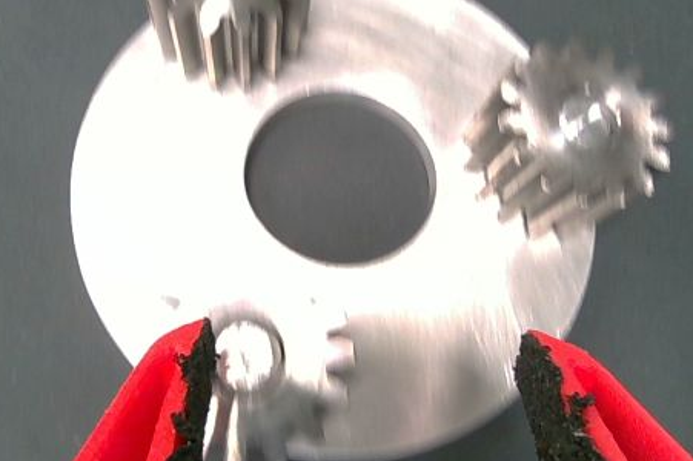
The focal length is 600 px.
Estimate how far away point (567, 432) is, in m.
0.077
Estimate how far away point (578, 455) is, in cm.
7.4
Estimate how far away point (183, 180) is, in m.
0.151
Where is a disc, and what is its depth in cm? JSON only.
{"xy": [172, 245], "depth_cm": 14.5}
